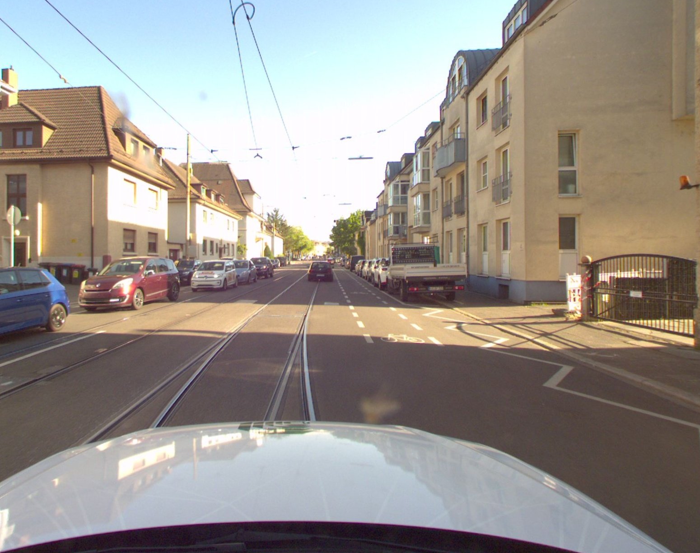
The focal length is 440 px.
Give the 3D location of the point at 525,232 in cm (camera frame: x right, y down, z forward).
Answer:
(556, -147, 1580)

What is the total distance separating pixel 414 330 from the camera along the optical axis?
10.0 m

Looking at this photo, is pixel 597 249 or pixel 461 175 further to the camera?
pixel 461 175

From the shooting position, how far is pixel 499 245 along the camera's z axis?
18269mm

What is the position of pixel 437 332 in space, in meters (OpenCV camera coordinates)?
(1.76, 1.18, 10.03)

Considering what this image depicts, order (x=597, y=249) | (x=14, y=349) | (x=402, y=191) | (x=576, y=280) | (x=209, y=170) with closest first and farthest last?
1. (x=14, y=349)
2. (x=576, y=280)
3. (x=597, y=249)
4. (x=402, y=191)
5. (x=209, y=170)

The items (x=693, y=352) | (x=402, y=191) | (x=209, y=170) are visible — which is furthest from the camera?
(x=209, y=170)

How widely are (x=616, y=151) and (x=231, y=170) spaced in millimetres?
61338

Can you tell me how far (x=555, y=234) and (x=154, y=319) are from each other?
12.9m

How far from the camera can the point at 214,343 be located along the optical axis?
7694mm

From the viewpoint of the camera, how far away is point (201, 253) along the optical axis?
3956 cm

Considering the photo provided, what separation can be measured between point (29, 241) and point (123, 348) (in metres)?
20.1

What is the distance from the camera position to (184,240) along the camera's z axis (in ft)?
125

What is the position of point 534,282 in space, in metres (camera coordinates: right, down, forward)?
(5.80, 0.15, 15.85)

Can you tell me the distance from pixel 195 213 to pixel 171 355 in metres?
34.2

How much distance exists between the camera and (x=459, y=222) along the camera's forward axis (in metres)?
23.0

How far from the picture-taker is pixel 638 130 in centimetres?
1581

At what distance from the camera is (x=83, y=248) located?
21.6 meters

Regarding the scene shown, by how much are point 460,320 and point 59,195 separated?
21.1 m

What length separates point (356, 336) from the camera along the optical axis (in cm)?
902

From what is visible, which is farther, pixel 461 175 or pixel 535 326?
pixel 461 175

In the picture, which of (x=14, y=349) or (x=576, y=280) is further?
(x=576, y=280)

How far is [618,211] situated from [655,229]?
48.1 inches
